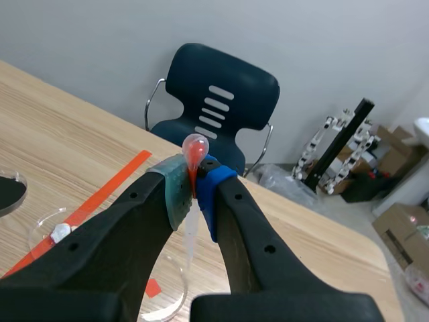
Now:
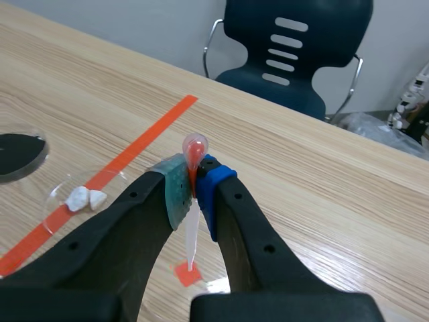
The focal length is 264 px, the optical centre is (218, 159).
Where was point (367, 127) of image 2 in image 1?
[277, 177]
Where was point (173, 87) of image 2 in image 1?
[132, 142]
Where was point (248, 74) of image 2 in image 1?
[183, 125]
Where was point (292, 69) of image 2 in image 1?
[220, 126]
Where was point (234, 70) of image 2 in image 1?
[171, 120]
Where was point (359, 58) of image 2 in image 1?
[270, 125]
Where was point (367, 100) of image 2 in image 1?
[277, 154]
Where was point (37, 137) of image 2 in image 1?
[14, 179]
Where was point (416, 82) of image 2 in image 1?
[311, 144]
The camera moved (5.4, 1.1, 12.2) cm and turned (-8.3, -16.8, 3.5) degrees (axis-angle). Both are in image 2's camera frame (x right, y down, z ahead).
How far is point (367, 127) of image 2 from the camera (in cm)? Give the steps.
In image 1: (277, 177)
Lens distortion: small
Without the rotation = (277, 177) rotated by (8.3, 16.8, -3.5) degrees = (367, 132)
Disparity in y = 132 - 127 = 5 px, too small to triangulate
Depth by eye ≈ 138.6 cm
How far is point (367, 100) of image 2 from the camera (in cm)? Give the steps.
In image 1: (277, 154)
Lens distortion: small
Without the rotation = (277, 154) rotated by (8.3, 16.8, -3.5) degrees = (367, 105)
Disparity in y = 105 - 100 = 5 px, too small to triangulate
Depth by eye ≈ 150.3 cm
